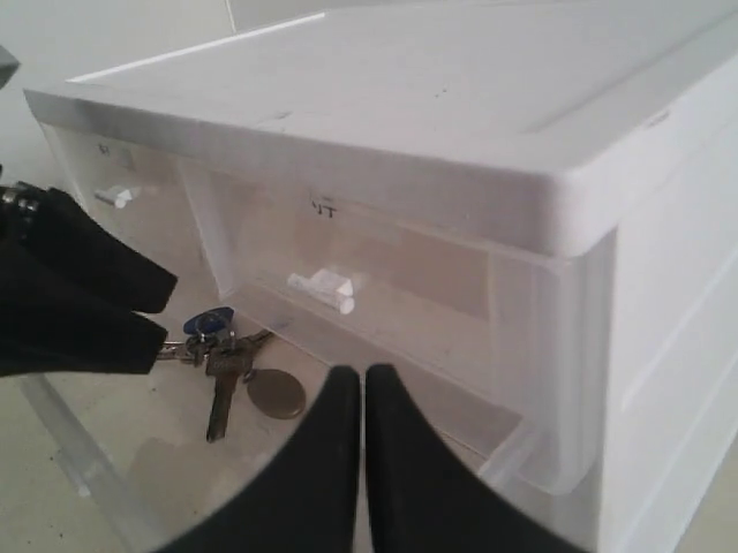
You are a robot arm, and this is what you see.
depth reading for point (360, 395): 10 centimeters
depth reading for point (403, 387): 10 centimeters
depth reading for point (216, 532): 6 centimeters
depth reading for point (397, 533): 6 centimeters
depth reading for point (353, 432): 9 centimeters
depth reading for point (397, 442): 8 centimeters
